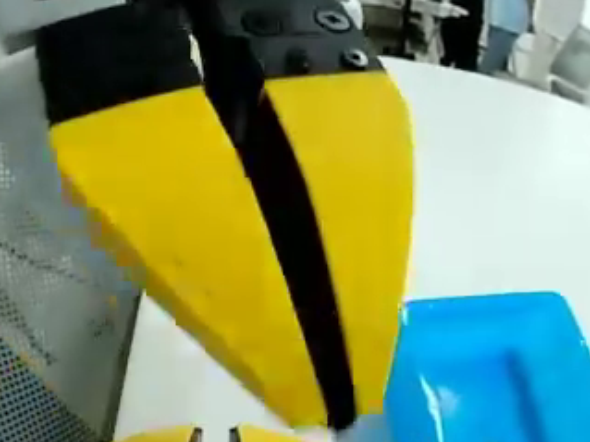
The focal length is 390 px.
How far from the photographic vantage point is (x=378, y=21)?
2164mm

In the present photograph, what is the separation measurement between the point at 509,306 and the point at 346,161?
0.602 feet

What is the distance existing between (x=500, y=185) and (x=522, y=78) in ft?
6.687

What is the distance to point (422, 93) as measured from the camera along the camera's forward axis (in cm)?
55.3

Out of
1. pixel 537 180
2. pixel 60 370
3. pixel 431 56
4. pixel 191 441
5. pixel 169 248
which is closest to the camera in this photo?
pixel 169 248

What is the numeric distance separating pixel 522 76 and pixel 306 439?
7.870 feet

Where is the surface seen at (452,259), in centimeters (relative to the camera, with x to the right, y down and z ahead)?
(12.3, 2.8, 28.4)

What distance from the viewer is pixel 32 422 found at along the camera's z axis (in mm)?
146

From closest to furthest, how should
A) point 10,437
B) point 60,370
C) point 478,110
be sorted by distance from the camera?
point 10,437 < point 60,370 < point 478,110

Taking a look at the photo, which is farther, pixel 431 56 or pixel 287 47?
pixel 431 56

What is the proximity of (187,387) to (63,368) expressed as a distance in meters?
0.071

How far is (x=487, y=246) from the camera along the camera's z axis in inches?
11.88

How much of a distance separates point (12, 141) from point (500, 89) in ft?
2.535

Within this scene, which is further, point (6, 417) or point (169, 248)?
point (6, 417)

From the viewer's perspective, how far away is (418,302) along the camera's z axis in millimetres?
181

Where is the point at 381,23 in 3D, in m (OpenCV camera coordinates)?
(0.587, -1.202, 2.155)

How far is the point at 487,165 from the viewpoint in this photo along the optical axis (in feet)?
1.340

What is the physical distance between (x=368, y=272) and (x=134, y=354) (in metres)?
0.181

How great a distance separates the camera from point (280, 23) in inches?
2.57

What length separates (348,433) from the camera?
17.8cm

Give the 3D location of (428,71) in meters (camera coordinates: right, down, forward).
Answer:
(0.255, -0.270, 0.653)

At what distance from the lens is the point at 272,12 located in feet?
0.216

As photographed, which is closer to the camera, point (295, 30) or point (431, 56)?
point (295, 30)
